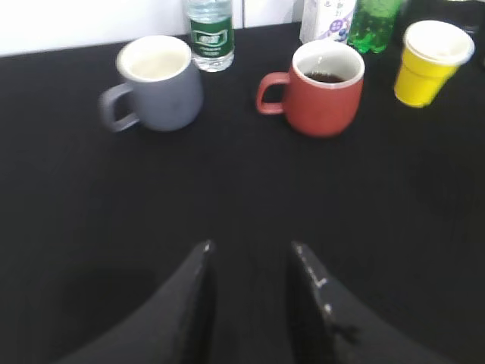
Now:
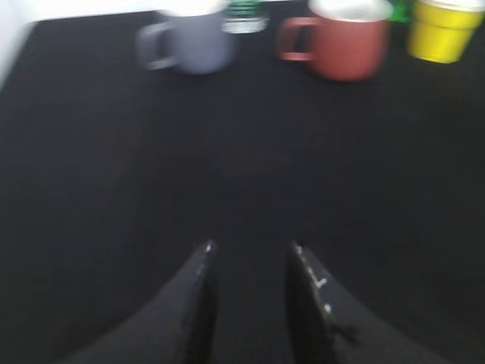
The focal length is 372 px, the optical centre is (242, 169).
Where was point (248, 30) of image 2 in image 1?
[220, 70]
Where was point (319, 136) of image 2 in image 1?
[297, 210]
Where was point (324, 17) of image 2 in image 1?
[300, 78]
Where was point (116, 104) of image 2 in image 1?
[78, 174]
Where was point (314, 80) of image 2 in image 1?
[291, 134]
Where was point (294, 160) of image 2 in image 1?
[272, 243]
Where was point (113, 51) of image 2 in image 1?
[72, 100]
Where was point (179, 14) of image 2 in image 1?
[141, 79]
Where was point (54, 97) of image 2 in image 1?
[9, 167]
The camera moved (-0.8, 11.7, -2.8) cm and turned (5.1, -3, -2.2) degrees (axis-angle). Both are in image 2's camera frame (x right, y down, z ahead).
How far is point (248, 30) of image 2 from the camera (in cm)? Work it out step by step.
Match in image 1: (220, 70)
Lens distortion: small
With the camera's turn undone = (220, 70) rotated by (-5.1, 3, 2.2) degrees = (243, 104)
Shift in y = 104 - 30 = 74 px
Pixels from centre = 104 - 169 = -65 px
Depth = (focal length * move down - pixels from centre * move ahead) / shift = (372 * 11.7 - (-65) * (-2.8)) / 74 = (4352.4 - 182) / 74 = 4170.4 / 74 = 56.4 cm
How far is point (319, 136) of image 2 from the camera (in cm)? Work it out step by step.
Match in image 1: (297, 210)
Lens distortion: small
With the camera's turn undone = (297, 210) rotated by (-5.1, 3, 2.2) degrees = (316, 247)
Shift in y = 247 - 136 = 111 px
Pixels from centre = 247 - 169 = 78 px
Depth = (focal length * move down - pixels from centre * move ahead) / shift = (372 * 11.7 - 78 * (-2.8)) / 111 = (4352.4 - (-218.4)) / 111 = 4570.8 / 111 = 41.2 cm
